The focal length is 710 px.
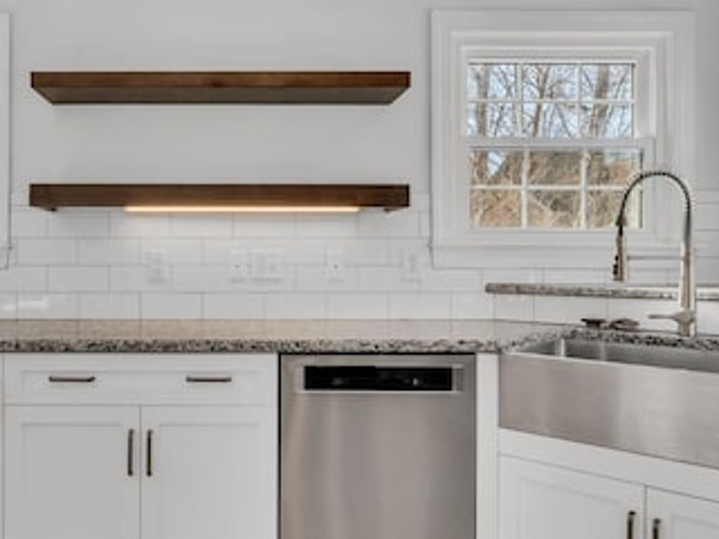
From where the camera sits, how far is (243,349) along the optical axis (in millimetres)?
2163

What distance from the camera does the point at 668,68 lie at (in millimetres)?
3124

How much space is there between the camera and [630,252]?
310 cm

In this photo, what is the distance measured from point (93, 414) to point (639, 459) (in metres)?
1.55

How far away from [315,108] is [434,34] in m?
0.56

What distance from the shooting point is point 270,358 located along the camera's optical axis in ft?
7.20

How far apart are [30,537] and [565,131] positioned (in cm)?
257

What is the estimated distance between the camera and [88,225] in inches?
106

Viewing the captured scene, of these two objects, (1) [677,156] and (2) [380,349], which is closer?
(2) [380,349]

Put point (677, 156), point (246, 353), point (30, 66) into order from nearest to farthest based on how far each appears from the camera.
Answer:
point (246, 353)
point (30, 66)
point (677, 156)

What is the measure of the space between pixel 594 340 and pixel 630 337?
11 cm

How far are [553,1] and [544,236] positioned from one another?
37.5 inches

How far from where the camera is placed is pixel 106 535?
2099mm

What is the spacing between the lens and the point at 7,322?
8.42 ft

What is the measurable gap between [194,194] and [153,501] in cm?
105

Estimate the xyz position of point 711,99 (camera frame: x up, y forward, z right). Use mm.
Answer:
(687, 3151, 1380)

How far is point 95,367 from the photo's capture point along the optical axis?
2.10 meters

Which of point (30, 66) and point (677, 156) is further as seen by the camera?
point (677, 156)

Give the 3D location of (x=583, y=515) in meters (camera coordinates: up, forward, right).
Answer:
(-0.70, 2.16, 0.61)

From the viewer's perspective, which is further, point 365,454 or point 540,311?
point 540,311

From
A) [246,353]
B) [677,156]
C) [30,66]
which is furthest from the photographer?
[677,156]

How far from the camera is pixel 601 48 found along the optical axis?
10.2 feet

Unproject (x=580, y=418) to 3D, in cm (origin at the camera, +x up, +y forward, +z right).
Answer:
(-42, 216, 61)
